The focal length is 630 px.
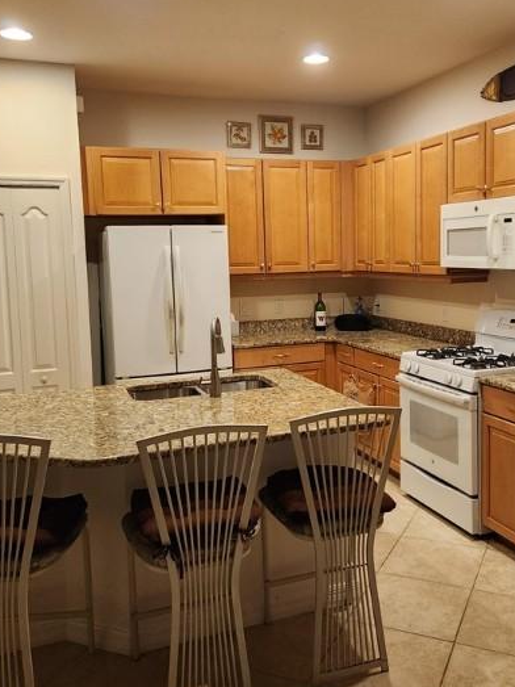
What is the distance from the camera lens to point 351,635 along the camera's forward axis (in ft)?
8.54

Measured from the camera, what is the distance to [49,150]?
3995mm

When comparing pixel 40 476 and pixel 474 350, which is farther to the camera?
pixel 474 350

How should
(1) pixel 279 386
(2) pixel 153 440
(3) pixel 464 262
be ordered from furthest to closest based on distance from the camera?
1. (3) pixel 464 262
2. (1) pixel 279 386
3. (2) pixel 153 440

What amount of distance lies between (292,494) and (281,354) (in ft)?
8.32

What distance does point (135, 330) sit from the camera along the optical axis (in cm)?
432

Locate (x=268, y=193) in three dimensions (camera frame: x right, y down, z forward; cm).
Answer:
(9, -118, 494)

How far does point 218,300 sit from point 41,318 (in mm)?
1172

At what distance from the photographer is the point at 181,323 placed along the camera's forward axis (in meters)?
4.40

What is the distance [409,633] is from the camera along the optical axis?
2660 millimetres

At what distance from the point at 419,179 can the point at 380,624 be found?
2934mm

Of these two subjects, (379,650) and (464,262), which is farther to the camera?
(464,262)

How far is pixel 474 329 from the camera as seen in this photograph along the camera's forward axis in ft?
14.0

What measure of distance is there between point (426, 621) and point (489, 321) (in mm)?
2003

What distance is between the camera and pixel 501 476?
325 cm

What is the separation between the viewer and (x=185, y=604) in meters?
2.21

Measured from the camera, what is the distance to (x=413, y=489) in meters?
4.06

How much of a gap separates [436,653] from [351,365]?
8.22 ft

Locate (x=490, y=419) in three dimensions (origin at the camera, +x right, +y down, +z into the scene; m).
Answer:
(1.23, 0.40, 3.28)

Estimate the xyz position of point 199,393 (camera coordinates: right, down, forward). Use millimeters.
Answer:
(-288, 246, 3197)

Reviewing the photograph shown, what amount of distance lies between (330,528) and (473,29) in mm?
2819

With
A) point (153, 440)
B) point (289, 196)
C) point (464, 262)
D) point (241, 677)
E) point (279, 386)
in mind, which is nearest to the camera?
point (153, 440)

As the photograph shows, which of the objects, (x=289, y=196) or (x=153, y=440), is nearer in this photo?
(x=153, y=440)
